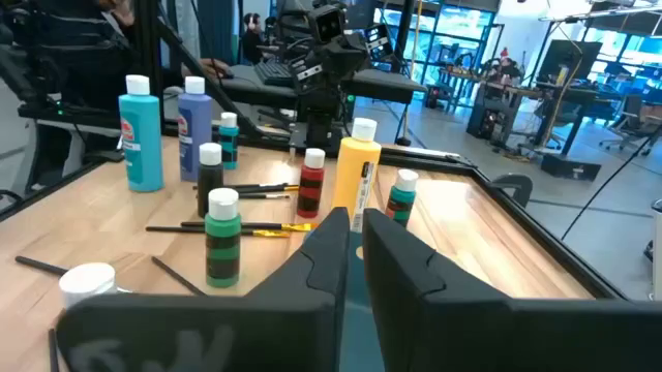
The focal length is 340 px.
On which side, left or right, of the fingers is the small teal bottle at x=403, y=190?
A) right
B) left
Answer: A
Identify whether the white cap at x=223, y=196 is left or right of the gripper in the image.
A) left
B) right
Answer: A
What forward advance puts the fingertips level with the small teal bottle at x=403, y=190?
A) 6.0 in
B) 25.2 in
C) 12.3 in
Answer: C
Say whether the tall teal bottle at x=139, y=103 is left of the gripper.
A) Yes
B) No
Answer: A
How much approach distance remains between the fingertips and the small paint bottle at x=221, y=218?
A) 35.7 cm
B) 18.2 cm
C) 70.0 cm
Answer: B
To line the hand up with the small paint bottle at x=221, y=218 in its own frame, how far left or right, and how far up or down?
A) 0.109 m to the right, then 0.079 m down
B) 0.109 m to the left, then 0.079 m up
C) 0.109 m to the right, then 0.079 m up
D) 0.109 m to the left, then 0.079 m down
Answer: D
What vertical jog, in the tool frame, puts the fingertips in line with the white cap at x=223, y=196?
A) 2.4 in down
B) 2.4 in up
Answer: A
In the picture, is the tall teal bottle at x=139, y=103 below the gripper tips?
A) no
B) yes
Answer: A
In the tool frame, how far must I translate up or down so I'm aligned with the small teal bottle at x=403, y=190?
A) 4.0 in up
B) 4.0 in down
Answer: B
